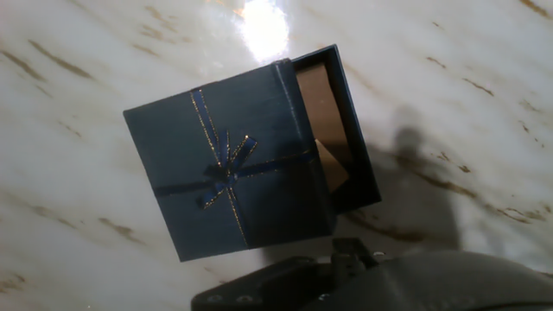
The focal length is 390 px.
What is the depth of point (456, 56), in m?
0.40
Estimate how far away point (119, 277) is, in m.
0.44
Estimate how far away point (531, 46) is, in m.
0.40
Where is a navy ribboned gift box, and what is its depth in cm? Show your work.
Location: (256, 184)
Endpoints: (229, 78), (283, 242)
Apparent span = √((283 − 229)² + (242 − 78)²) = 173 px
Physical span ≈ 14.6 cm
Distance from the camera = focal length × physical span ÷ apparent span = 390 × 14.6 ÷ 173 = 32.9 cm
